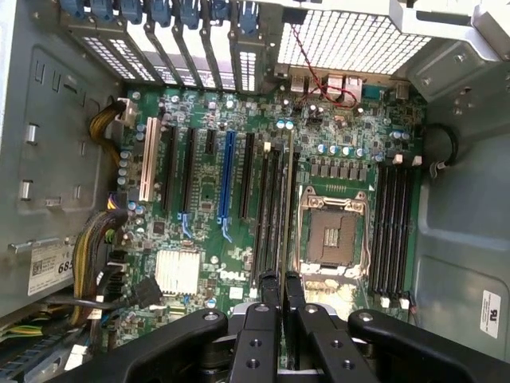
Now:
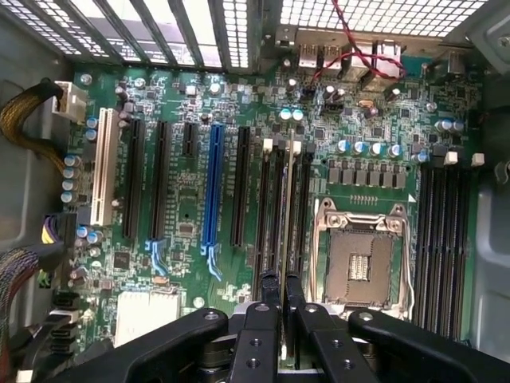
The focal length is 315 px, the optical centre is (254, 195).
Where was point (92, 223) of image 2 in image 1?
[140, 199]
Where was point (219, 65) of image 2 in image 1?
[233, 87]
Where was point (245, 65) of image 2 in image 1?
[252, 89]
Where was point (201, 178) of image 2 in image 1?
[218, 169]
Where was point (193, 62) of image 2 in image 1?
[214, 85]
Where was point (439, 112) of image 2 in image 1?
[393, 126]
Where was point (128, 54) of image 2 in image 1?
[167, 78]
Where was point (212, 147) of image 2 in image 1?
[227, 147]
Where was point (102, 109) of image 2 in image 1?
[149, 118]
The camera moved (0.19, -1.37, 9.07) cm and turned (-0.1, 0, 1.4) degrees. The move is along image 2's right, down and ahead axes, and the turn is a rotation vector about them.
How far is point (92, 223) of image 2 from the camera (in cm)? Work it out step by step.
Same point in image 1: (140, 199)
Lens distortion: small
Corrected for the turn = (140, 199) rotated by (0.1, 0, -1.4) degrees = (140, 201)
Shift in x = 140 - 92 = 48 px
Pixels from centre = 140 - 254 = -114 px
Depth = (focal length * move right - pixels from centre * move ahead) / shift = (315 * 0.19 - (-114) * 9.07) / 48 = (59.85 - (-1033.98)) / 48 = 1093.83 / 48 = 22.8 cm
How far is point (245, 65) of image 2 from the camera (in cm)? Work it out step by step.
Same point in image 1: (252, 89)
Lens distortion: small
Corrected for the turn = (252, 89) rotated by (0.1, 0, -1.4) degrees = (249, 88)
Shift in y = 88 - 65 = 23 px
Pixels from centre = 88 - 195 = -107 px
Depth = (focal length * move down - pixels from centre * move ahead) / shift = (315 * (-1.37) - (-107) * 9.07) / 23 = (-431.55 - (-970.49)) / 23 = 538.94 / 23 = 23.4 cm
